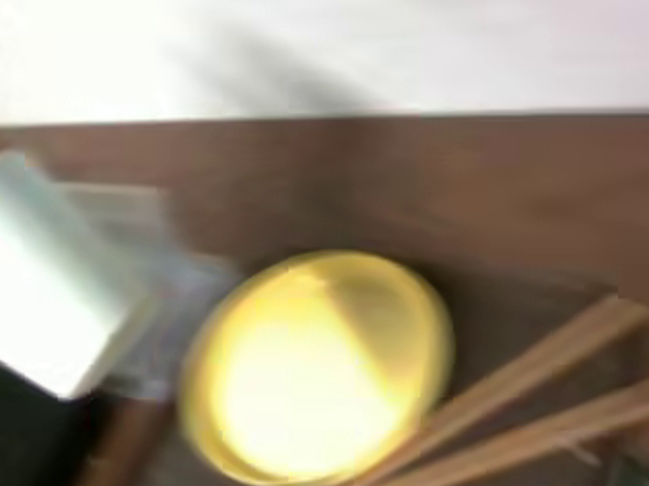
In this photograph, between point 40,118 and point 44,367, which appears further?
point 40,118

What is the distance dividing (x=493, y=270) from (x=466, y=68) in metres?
0.185

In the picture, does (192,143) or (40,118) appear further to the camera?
(40,118)

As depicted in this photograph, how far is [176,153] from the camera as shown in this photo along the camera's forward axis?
74.8cm

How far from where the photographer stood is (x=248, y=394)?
0.476m

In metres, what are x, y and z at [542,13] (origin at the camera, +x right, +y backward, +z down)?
(0.154, -0.493, -0.163)

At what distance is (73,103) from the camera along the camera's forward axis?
86.7 centimetres

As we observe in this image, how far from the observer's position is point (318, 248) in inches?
21.79

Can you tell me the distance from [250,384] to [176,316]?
11.3 centimetres

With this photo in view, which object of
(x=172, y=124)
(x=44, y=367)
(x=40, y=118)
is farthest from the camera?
(x=40, y=118)

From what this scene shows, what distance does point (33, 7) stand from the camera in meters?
0.744

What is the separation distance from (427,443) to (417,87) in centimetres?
32.4

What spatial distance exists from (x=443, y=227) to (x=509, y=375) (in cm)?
14.2

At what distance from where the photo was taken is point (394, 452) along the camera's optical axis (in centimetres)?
40.2

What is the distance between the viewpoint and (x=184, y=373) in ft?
1.674

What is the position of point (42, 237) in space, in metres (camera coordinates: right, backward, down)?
(-0.107, -0.247, -0.002)

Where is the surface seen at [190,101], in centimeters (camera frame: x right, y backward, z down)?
(-15.3, -75.8, -16.0)

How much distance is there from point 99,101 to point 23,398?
417mm

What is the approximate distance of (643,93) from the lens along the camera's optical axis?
50.9 centimetres

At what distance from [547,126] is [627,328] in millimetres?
202

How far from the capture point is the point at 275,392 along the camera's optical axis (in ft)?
1.539

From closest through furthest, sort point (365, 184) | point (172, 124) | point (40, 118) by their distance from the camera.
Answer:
point (365, 184), point (172, 124), point (40, 118)
